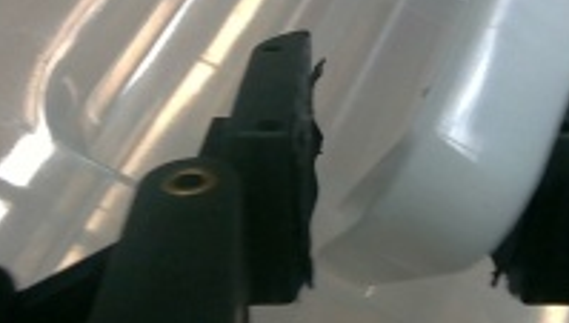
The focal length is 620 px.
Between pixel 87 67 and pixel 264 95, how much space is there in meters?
0.239

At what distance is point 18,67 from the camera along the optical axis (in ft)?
1.033

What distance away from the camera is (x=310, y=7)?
0.318 m

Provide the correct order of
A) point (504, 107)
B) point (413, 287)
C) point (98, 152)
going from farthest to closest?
point (98, 152)
point (413, 287)
point (504, 107)

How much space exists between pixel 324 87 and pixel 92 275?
0.239 metres

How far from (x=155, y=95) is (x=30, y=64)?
66 mm

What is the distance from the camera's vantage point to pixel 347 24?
31.4cm

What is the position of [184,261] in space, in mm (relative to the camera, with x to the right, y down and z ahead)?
(-10, 10, 65)

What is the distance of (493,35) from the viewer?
80 millimetres

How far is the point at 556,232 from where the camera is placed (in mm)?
87

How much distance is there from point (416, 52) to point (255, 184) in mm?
239

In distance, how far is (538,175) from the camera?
0.265 feet

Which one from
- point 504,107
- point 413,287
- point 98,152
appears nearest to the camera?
point 504,107

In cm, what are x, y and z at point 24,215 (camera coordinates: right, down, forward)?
(-11.5, 2.3, 29.2)

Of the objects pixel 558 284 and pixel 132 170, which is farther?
pixel 132 170

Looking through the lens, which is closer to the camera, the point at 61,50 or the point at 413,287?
the point at 413,287

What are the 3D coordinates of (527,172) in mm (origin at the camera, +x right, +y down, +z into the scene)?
(32, 2, 79)

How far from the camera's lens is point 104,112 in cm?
30.5

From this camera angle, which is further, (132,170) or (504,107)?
(132,170)

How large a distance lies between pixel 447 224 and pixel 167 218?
0.036 m

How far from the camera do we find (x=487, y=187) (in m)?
0.079

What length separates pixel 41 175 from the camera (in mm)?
298

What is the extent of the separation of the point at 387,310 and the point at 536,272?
0.189m
